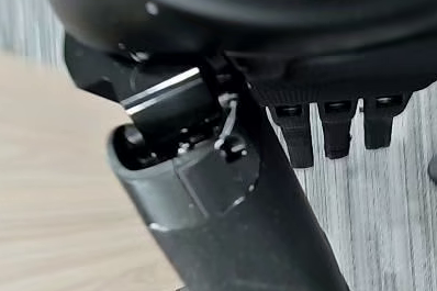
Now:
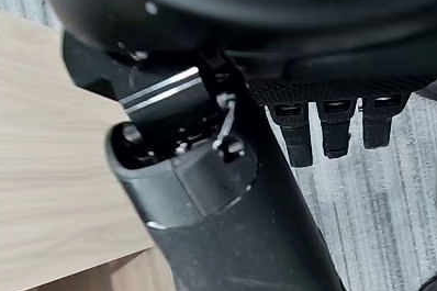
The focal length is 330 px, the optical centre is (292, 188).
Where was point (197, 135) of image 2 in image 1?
on the gripper
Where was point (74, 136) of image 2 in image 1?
[103, 182]
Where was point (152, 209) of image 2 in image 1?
on the gripper
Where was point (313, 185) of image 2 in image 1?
hidden
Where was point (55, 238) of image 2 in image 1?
[72, 283]
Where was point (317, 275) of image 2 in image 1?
on the gripper
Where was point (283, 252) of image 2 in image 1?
on the gripper
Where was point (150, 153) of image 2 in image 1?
on the gripper
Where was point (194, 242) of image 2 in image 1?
on the gripper
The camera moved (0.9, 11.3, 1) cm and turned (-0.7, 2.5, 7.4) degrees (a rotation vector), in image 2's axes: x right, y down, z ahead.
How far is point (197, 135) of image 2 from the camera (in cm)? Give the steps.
In image 1: it moves with the camera, so can't triangulate
Estimated depth ≈ 6.2 cm
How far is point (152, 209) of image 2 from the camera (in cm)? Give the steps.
In image 1: it moves with the camera, so can't triangulate
Estimated depth ≈ 6.1 cm
